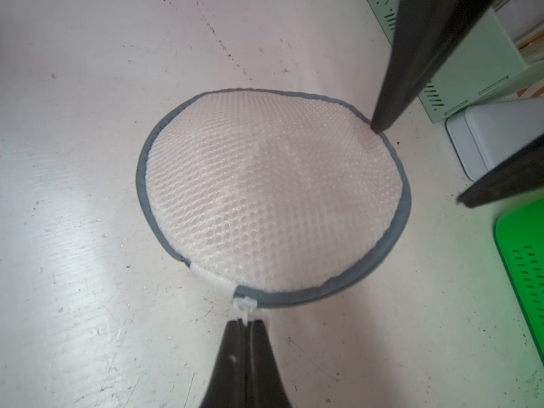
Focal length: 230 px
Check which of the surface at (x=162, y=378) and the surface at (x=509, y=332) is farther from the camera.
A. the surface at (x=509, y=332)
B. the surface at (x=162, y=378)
A. the surface at (x=509, y=332)
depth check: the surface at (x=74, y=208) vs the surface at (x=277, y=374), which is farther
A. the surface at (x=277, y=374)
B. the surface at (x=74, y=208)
B. the surface at (x=74, y=208)
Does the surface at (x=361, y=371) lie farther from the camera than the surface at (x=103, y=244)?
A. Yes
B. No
A. Yes
